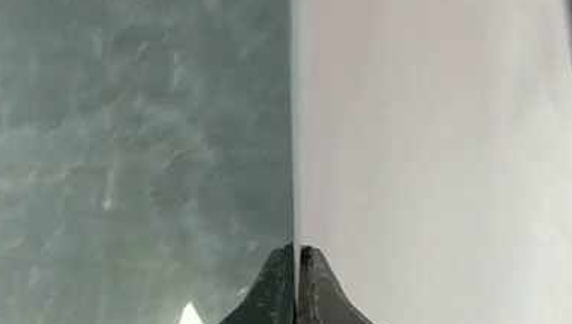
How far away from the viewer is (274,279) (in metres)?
0.119

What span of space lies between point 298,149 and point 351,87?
4.0cm

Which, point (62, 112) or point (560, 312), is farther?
point (560, 312)

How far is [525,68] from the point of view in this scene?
0.340 m

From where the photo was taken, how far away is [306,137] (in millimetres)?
317

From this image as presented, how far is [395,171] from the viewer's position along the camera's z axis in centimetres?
32.5

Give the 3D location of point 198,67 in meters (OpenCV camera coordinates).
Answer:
(-0.040, -0.044, 0.308)

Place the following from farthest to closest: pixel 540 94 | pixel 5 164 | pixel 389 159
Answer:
pixel 540 94 → pixel 389 159 → pixel 5 164

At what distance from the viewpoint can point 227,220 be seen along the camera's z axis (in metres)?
0.324

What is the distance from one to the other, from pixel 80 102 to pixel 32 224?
0.061m

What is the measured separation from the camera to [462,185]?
0.337 meters

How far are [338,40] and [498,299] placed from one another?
0.544ft

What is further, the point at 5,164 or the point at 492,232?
the point at 492,232

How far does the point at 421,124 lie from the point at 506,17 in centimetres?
7.1

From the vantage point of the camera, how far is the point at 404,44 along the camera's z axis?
1.047 feet

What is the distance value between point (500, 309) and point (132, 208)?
0.203 meters

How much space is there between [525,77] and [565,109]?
32 mm

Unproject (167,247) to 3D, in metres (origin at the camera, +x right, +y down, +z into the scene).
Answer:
(-0.058, 0.042, 0.320)

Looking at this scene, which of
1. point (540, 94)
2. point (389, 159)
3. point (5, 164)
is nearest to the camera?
point (5, 164)

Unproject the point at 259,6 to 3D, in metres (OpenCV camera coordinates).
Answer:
(-0.012, -0.072, 0.309)

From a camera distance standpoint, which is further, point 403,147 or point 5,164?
point 403,147

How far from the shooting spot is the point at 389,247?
1.073ft

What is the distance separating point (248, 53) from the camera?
1.024 ft
